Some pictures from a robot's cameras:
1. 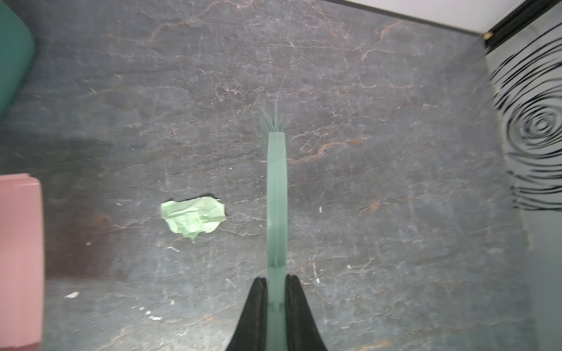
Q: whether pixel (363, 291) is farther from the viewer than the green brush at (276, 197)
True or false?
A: True.
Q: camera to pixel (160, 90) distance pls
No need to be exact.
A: 30 centimeters.
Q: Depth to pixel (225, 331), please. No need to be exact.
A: 24 centimeters.
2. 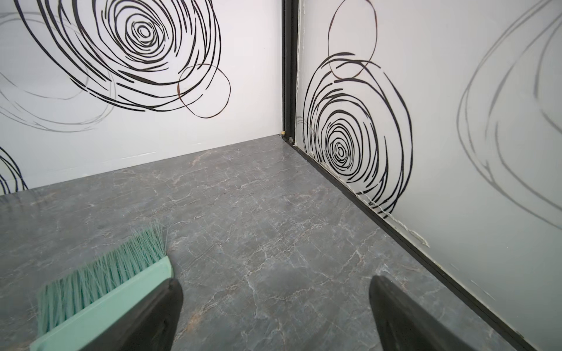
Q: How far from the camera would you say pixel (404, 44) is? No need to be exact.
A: 25 centimeters.
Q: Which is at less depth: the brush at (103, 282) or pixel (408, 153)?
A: The brush at (103, 282).
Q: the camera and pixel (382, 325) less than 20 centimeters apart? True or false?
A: True.
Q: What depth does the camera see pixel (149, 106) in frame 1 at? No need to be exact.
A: 29 centimeters.
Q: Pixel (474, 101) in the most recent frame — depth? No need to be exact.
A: 20 centimeters.
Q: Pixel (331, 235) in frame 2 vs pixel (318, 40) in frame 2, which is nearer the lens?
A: Pixel (331, 235) in frame 2.
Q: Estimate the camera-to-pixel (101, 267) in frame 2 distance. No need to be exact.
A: 25 centimeters.
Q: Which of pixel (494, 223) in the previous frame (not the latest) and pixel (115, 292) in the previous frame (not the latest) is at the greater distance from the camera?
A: Pixel (494, 223) in the previous frame (not the latest).
